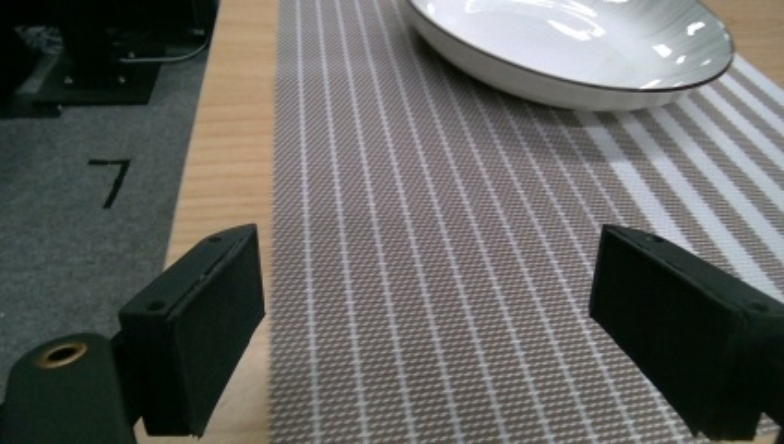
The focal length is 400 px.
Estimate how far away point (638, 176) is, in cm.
18.2
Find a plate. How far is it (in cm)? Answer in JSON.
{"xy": [574, 41], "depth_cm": 25.8}
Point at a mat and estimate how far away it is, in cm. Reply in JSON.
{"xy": [416, 232], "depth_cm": 15.1}
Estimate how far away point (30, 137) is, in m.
1.029
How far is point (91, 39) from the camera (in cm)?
111.7
